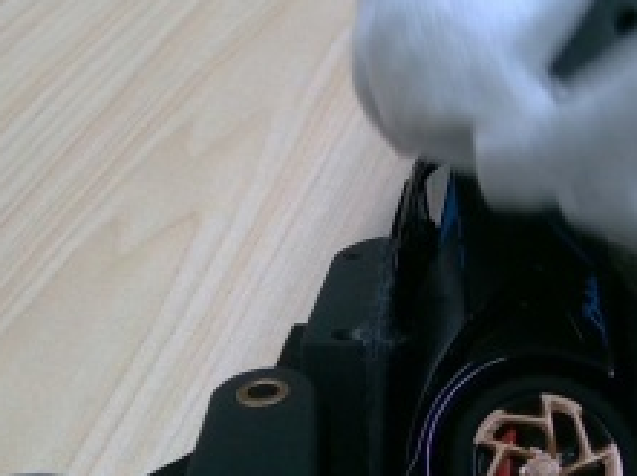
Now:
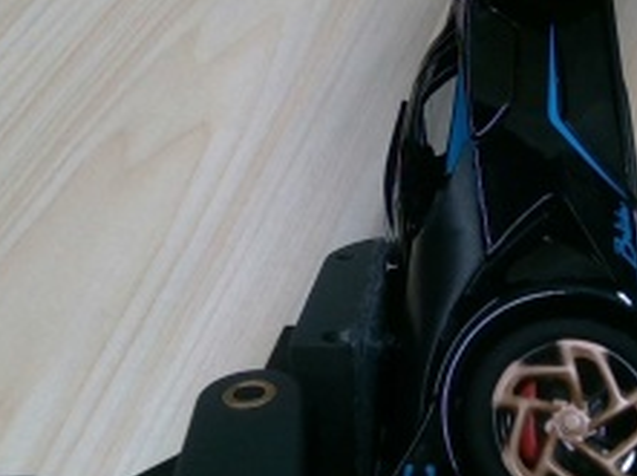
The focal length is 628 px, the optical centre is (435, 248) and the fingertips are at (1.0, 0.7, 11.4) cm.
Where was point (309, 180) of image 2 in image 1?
[293, 269]
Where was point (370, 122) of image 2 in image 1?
[352, 213]
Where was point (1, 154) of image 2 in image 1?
out of view
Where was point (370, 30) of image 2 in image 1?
[353, 125]
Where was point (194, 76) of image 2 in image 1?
[186, 168]
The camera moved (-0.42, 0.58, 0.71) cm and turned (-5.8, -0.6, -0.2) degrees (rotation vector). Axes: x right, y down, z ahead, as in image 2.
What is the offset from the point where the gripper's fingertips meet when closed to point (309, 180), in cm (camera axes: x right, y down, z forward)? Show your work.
Same point in image 1: (293, 269)
Lens distortion: small
With the camera's turn undone = (293, 269) rotated by (5.8, 0.6, 0.2) degrees = (300, 205)
Shift in y = 205 − 180 = 25 px
Pixels from centre = 205 − 248 = -43 px
Depth = (focal length × move down − pixels from centre × move ahead) / shift = (628 × 0.58 − (-43) × 0.71) / 25 = (364.24 − (-30.53)) / 25 = 394.77 / 25 = 15.8 cm
Right of the camera = (x − centre x) × depth / focal length = (309 − 435) × 15.8 / 628 = -3.2 cm
Down from the camera = (y − centre y) × depth / focal length = (180 − 248) × 15.8 / 628 = -1.7 cm
Offset = (right, down, depth) − fingertips = (-3.2, -1.7, 15.8) − (1.0, 0.7, 11.4) = (-4.2, -2.4, 4.4) cm
If I closed now, would that point be between the fingertips? no
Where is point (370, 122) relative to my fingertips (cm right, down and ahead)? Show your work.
Same point in image 1: (352, 213)
Lens distortion: small
With the camera's turn undone = (352, 213) rotated by (5.8, 0.6, 0.2) degrees = (358, 148)
Shift in y = 148 − 122 = 26 px
Pixels from centre = 148 − 248 = -100 px
Depth = (focal length × move down − pixels from centre × move ahead) / shift = (628 × 0.58 − (-100) × 0.71) / 26 = (364.24 − (-71)) / 26 = 435.24 / 26 = 16.7 cm
Right of the camera = (x − centre x) × depth / focal length = (370 − 435) × 16.7 / 628 = -1.7 cm
Down from the camera = (y − centre y) × depth / focal length = (122 − 248) × 16.7 / 628 = -3.4 cm
Offset = (right, down, depth) − fingertips = (-1.7, -3.4, 16.7) − (1.0, 0.7, 11.4) = (-2.7, -4.1, 5.3) cm
If I closed now, would that point be between the fingertips? no
